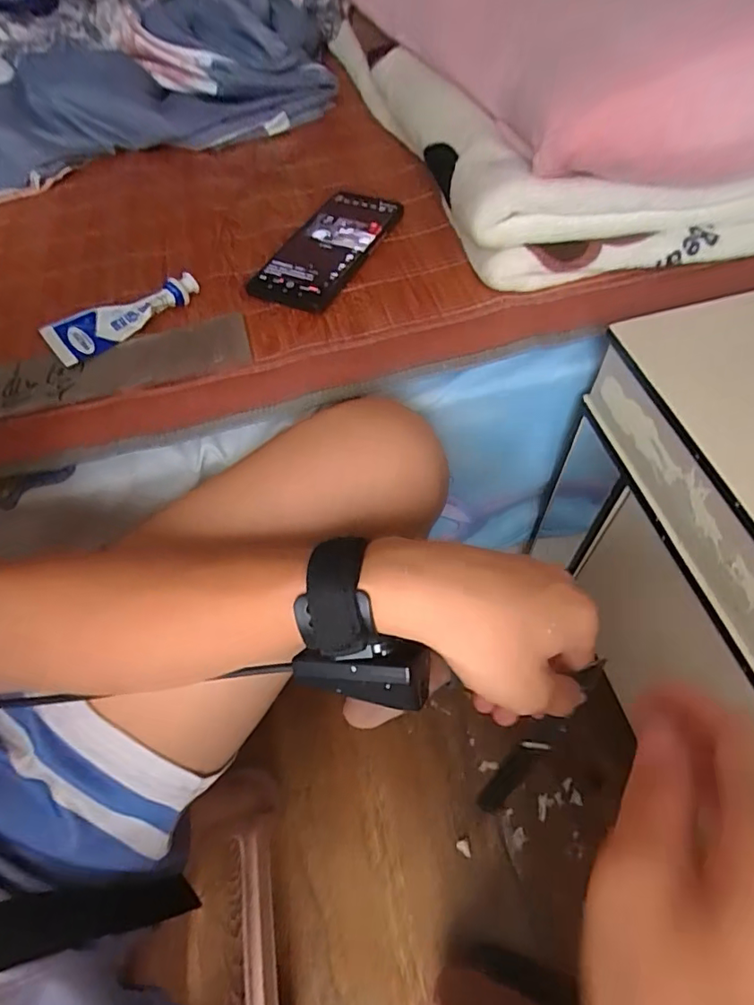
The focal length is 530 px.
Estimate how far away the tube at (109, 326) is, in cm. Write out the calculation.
Opposite edges: (49, 349), (199, 288)
Actual size: about 13.5 cm
Size in the image = sqrt((199 - 49)^2 + (349 - 288)^2) = 162 px
Depth = focal length * actual size / size in the image = 530 * 13.5 / 162 = 44.2 cm
